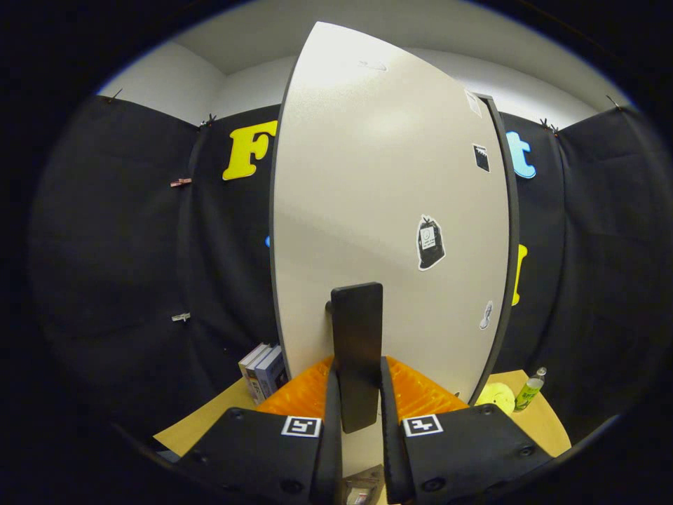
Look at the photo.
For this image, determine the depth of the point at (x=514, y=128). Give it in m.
Somewhere near 0.656 m.
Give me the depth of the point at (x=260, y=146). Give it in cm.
It's roughly 83.3 cm from the lens.
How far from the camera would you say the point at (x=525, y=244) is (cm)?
The point at (x=525, y=244) sits about 70.0 cm away.
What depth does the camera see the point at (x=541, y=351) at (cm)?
Close to 66.4 cm.
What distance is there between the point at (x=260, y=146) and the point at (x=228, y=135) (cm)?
Somewhere around 23.0 cm.
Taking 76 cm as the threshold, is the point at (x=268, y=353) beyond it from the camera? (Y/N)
N.
